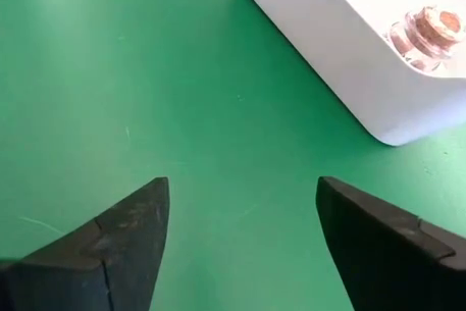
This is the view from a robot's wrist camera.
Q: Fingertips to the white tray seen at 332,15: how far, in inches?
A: 5.7 in
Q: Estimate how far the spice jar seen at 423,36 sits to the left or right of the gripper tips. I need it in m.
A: right: 0.117 m
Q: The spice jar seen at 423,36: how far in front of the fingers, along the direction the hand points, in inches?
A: 4.4 in
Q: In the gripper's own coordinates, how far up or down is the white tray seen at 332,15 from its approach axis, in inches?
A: up: 2.2 in
